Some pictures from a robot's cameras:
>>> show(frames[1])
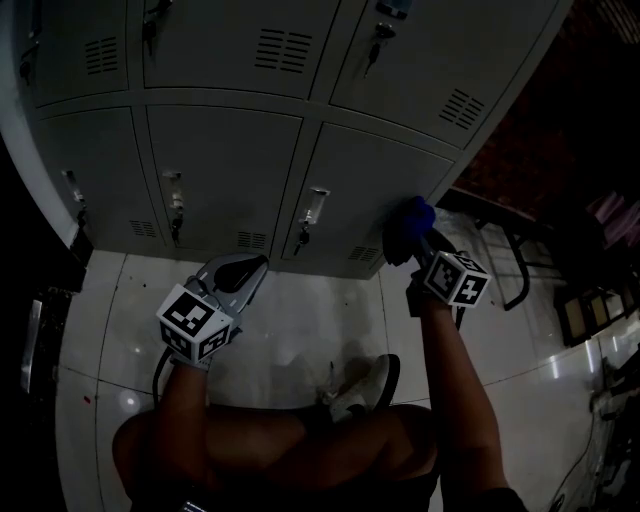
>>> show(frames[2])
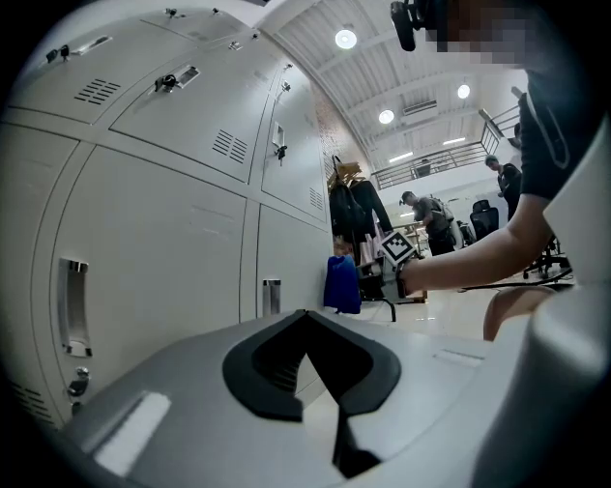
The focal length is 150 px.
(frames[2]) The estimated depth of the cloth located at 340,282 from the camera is 34.6 centimeters.
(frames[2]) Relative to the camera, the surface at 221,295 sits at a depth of 19.0 centimeters.
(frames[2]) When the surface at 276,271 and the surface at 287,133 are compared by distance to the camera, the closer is the surface at 276,271.
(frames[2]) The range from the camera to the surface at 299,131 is 47.8 centimeters.
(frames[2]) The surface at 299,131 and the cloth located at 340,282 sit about 55.3 centimeters from each other.
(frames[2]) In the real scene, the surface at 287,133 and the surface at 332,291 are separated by 50.2 centimeters, point to point.
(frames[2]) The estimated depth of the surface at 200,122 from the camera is 18.9 centimeters.
